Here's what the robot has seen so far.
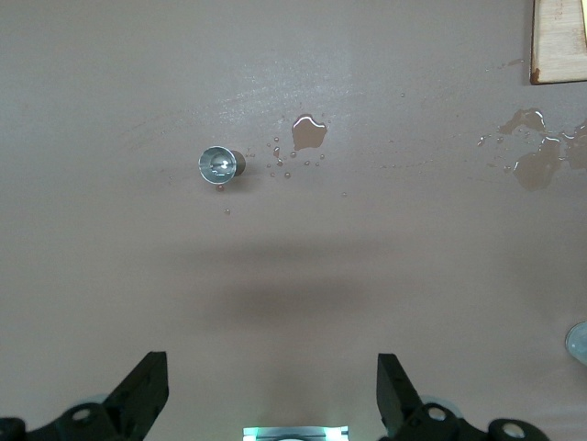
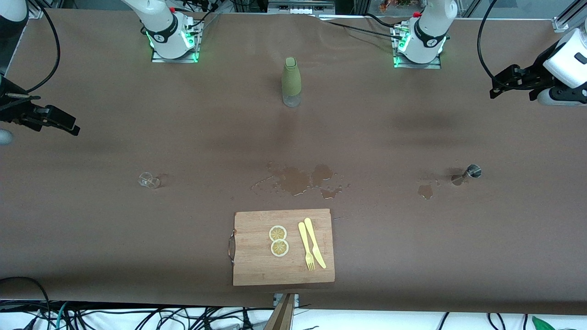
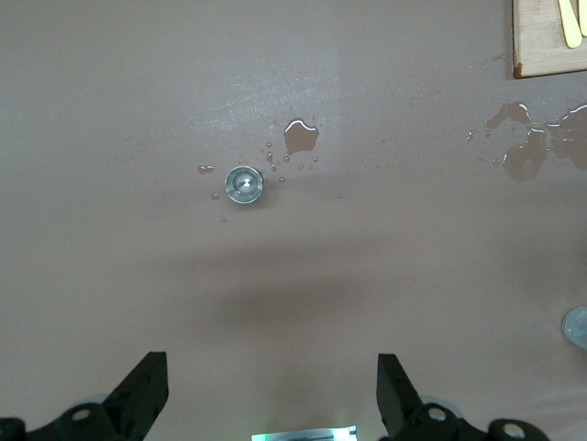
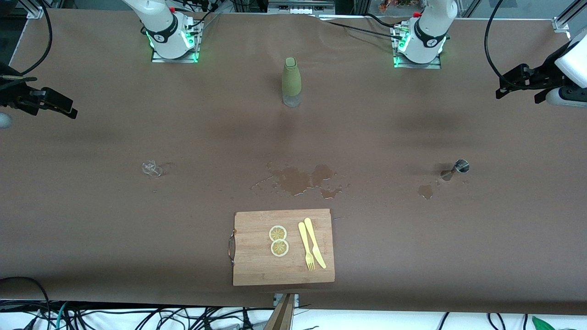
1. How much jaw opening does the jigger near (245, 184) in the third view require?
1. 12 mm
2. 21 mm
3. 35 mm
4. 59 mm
4
